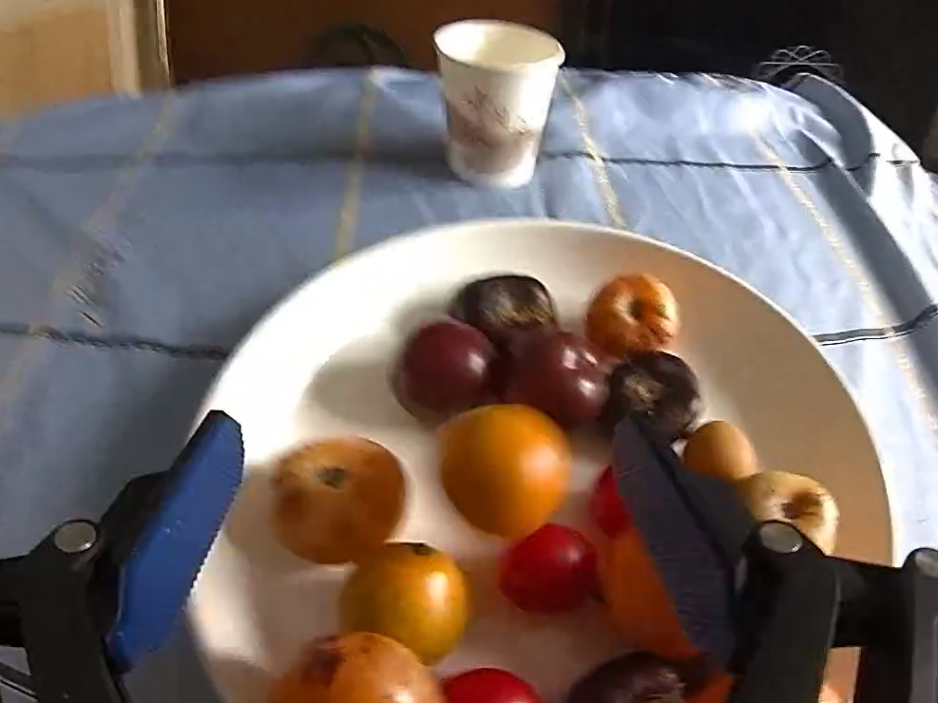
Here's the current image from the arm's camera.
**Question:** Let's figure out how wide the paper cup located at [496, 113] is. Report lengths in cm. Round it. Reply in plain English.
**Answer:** A grasp on the paper cup located at [496, 113] requires a jaw opening of about 6 centimeters.

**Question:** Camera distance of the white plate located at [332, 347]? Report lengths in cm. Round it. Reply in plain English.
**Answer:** The white plate located at [332, 347] is at a depth of 23 centimeters.

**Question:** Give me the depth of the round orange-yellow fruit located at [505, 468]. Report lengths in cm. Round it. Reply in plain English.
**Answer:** From where the picture was taken, the round orange-yellow fruit located at [505, 468] is about 16 centimeters away.

